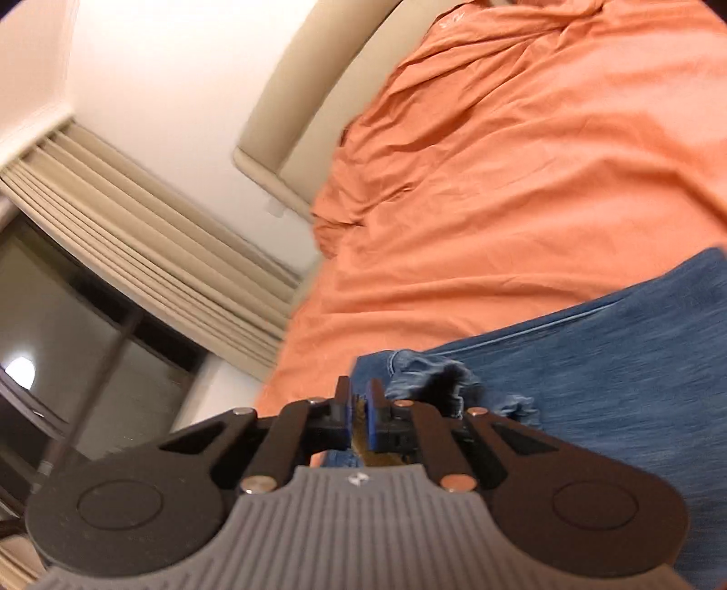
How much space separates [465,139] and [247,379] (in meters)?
1.393

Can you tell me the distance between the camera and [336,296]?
28.87 inches

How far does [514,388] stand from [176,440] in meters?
0.220

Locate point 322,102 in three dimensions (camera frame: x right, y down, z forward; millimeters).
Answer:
(-163, -717, 1021)

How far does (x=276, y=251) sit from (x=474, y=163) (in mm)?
1476

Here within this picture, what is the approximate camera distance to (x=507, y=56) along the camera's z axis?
0.499m

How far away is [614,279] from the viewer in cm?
20.3

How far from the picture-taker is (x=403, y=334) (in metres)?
0.464

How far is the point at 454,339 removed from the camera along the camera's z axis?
371 mm

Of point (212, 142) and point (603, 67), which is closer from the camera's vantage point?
point (603, 67)

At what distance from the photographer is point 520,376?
22.6 centimetres

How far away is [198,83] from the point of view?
3.708ft

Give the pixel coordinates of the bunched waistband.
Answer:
(435, 385)

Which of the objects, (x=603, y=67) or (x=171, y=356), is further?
(x=171, y=356)

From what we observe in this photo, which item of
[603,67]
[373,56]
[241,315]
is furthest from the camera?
[241,315]

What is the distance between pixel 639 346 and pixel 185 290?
1629 mm

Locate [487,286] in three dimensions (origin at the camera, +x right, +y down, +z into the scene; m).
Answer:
(0.124, -0.023, 0.342)

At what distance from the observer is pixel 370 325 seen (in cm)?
53.1
